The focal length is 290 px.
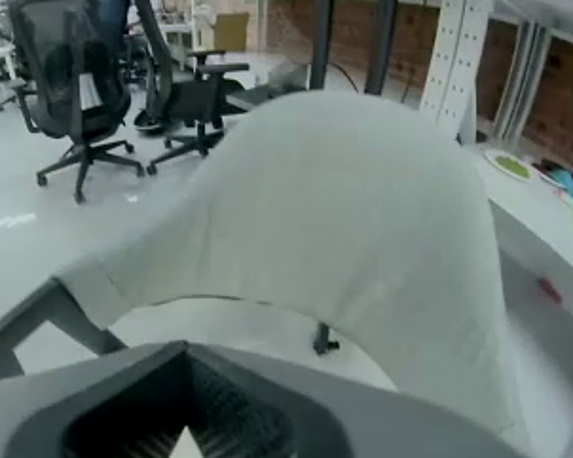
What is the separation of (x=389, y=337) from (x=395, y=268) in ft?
0.261

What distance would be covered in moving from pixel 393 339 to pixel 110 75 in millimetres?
1464

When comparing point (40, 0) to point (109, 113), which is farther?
point (109, 113)

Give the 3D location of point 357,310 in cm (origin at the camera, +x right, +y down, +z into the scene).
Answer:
(8.3, 9.2, 33.4)

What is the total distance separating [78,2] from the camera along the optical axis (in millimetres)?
715

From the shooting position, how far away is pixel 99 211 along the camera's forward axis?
3.909 ft

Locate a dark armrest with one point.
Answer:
(29, 331)

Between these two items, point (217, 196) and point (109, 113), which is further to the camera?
point (109, 113)

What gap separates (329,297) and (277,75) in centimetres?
63.2

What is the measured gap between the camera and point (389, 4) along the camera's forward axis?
606 mm

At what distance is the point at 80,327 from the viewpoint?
260 mm

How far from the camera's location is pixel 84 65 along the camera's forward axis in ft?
3.051

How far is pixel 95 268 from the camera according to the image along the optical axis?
9.84 inches

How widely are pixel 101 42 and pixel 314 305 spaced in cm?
134.5

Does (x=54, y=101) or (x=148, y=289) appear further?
(x=54, y=101)

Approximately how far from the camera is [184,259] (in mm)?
320

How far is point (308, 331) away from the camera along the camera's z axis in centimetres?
94.1

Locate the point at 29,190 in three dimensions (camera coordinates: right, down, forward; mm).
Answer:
(-1466, -210, 1212)
